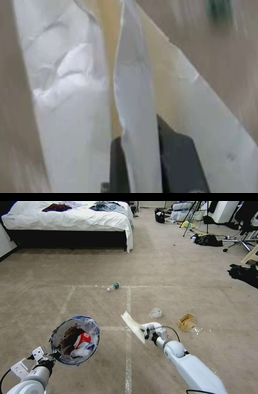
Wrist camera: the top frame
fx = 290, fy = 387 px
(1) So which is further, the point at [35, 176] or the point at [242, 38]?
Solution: point at [242, 38]
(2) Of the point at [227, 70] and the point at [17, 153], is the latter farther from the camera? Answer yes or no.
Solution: no
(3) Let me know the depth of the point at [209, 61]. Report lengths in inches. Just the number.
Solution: 27.3
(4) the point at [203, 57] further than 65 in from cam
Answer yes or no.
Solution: no
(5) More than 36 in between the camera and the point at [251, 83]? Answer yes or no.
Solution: no
